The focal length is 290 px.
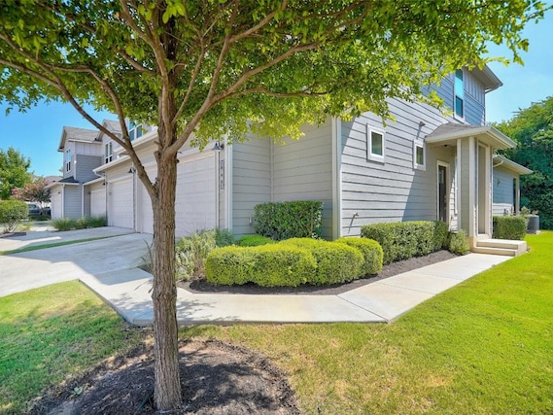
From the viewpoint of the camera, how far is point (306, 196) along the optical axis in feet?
26.9

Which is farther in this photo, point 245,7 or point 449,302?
point 449,302

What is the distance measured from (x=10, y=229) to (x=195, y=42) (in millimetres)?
18618

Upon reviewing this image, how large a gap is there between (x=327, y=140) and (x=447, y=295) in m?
4.54

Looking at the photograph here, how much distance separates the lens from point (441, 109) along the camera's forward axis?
433 centimetres

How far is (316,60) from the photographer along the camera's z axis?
2.88m

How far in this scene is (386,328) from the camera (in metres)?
3.65

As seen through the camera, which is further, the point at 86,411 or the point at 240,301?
the point at 240,301

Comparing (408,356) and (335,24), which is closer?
(335,24)

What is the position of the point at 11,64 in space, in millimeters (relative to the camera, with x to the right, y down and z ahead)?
(-1808, -973, 1979)

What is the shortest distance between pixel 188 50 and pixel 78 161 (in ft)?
82.0

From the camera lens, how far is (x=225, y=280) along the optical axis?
540 centimetres

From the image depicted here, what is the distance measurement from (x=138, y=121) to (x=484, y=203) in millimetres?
11195

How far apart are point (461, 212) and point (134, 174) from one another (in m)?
13.4

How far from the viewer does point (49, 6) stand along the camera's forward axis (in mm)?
1792

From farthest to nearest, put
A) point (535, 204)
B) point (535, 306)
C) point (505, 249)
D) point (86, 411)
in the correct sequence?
point (535, 204) > point (505, 249) > point (535, 306) > point (86, 411)

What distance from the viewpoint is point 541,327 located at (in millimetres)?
3663

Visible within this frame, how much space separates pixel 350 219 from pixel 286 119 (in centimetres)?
474

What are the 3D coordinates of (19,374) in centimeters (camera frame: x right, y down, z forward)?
(-247, 161, 280)

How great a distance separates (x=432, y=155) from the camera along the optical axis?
35.8 ft

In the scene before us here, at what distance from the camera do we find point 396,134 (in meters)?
9.19

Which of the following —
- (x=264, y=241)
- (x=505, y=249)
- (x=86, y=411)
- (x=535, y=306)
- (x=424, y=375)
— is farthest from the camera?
(x=505, y=249)

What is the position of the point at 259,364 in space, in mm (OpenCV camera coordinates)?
(-162, 1533, 2841)
